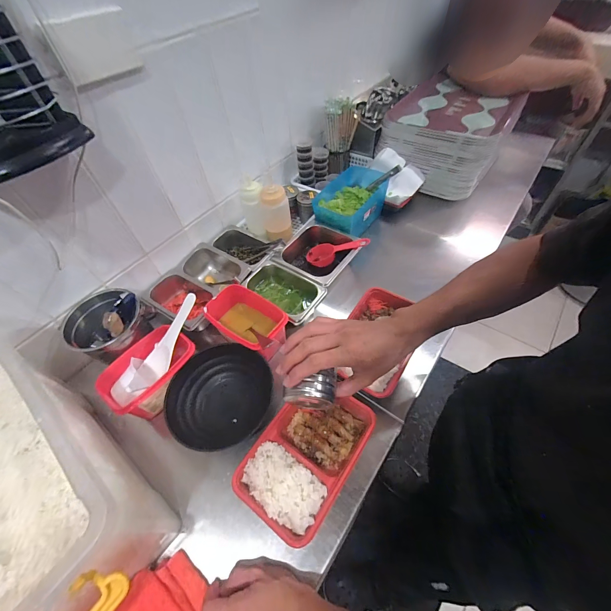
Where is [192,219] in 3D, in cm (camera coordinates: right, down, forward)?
(-27.9, -21.4, 72.5)

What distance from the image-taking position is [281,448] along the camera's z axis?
46.4 centimetres

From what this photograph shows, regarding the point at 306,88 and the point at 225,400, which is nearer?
the point at 225,400

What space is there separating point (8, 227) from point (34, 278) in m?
0.094

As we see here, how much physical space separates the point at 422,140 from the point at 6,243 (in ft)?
3.006

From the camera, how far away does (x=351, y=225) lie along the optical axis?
0.725 metres

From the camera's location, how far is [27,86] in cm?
33.0

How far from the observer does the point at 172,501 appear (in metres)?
0.484

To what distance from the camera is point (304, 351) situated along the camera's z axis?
343 mm

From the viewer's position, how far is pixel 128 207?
1.822 feet

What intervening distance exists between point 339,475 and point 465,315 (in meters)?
0.294

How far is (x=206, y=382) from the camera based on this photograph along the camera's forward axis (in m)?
0.543

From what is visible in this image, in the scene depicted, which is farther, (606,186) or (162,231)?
(606,186)

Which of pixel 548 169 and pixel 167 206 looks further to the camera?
pixel 548 169

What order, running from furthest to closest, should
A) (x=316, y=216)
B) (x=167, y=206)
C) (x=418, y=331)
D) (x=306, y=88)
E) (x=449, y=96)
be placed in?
(x=306, y=88) > (x=449, y=96) > (x=316, y=216) > (x=167, y=206) > (x=418, y=331)

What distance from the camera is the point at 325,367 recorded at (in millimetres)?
328

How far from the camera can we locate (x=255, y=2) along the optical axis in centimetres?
69.1

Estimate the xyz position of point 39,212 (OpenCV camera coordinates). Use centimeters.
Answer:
(-41.2, -14.4, 45.4)

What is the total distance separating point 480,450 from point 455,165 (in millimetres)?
699

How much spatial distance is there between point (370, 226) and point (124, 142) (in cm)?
57.8

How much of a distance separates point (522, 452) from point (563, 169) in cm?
173.2

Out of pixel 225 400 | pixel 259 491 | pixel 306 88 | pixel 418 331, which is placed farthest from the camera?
pixel 306 88

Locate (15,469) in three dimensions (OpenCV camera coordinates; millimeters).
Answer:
(-390, 220, 394)
